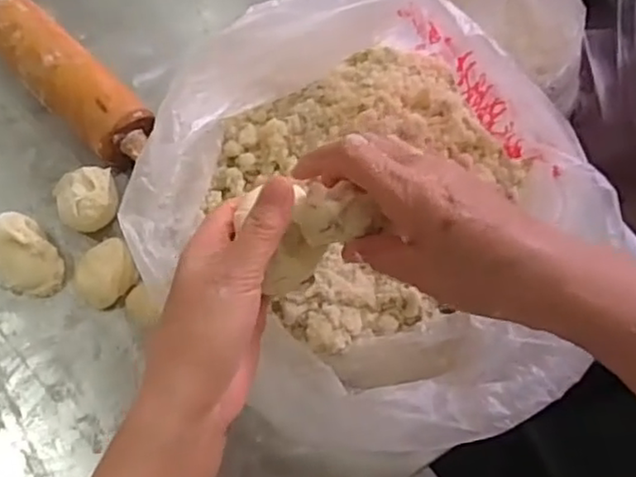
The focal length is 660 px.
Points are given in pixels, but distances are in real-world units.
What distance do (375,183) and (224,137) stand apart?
0.578 feet

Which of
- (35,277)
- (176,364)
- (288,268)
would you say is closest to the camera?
(176,364)

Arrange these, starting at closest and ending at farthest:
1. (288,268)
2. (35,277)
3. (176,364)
(176,364) → (288,268) → (35,277)

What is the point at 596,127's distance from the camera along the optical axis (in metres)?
1.008

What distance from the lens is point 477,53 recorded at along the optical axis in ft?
1.461

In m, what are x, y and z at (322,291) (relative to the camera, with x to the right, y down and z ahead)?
(0.003, 0.037, 0.463)

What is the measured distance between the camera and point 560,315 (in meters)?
0.331

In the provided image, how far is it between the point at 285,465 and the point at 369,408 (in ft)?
0.330

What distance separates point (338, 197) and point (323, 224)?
19mm

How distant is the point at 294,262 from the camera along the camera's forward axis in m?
0.402

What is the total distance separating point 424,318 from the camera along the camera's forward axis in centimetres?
45.7

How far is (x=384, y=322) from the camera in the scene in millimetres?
459

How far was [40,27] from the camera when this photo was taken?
507 mm

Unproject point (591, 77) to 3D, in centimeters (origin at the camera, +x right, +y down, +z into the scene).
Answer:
(40.5, -23.9, 101.3)

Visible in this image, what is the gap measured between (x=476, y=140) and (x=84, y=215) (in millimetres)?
299

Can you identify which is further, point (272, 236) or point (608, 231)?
point (608, 231)

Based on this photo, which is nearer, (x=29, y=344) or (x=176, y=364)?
(x=176, y=364)

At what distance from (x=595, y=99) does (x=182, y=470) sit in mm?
895

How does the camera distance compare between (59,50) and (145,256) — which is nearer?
(145,256)

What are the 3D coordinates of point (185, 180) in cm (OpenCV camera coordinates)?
(-9.0, -3.9, 44.6)

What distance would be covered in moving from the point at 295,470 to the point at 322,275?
0.469 feet

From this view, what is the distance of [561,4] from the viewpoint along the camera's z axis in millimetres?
863

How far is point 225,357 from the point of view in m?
0.329
